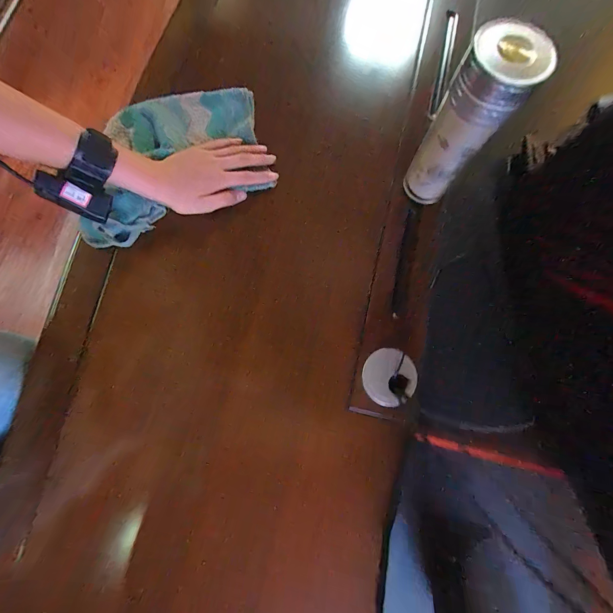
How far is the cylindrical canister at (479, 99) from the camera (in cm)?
32.9
